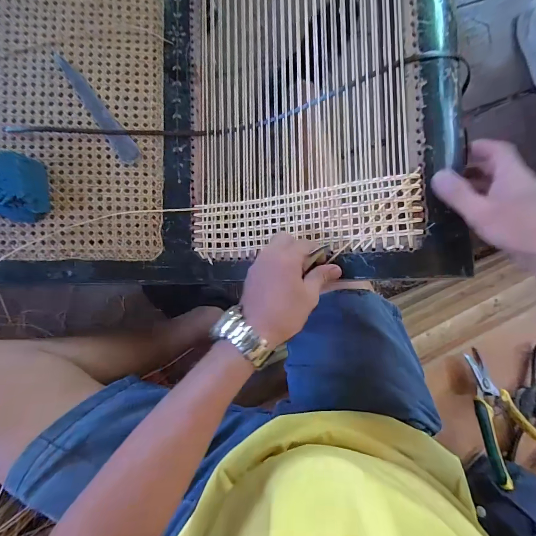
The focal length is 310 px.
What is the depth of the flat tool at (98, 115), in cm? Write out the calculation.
Opposite edges: (57, 53), (135, 162)
Real size parallel to the image plane: about 19.2 cm
Size in the image = sqrt((135 - 57)^2 + (162 - 53)^2) = 134 px
Depth = focal length * real size / size in the image = 310 * 19.2 / 134 = 44.4 cm
